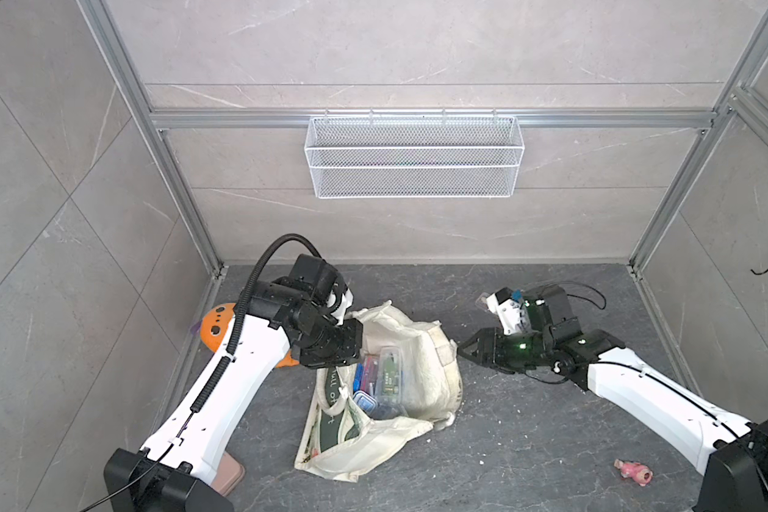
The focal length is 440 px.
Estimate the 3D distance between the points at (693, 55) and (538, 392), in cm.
73.6
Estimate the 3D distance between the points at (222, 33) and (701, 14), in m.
0.876
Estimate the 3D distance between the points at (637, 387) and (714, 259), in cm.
64.5
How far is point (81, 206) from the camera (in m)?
0.761
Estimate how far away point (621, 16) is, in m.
0.807
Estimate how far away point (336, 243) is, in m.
1.209
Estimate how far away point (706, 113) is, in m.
0.942
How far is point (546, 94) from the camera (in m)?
0.916
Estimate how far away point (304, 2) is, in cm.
77.8
